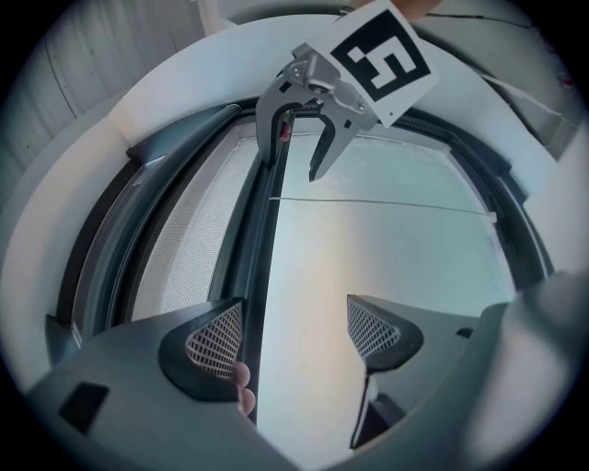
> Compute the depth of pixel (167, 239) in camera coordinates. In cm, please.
16.9 cm
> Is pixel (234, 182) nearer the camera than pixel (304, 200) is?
No
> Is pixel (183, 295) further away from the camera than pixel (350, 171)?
No
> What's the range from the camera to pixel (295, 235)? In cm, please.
20.0 cm
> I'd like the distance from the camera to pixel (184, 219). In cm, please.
20.3 cm
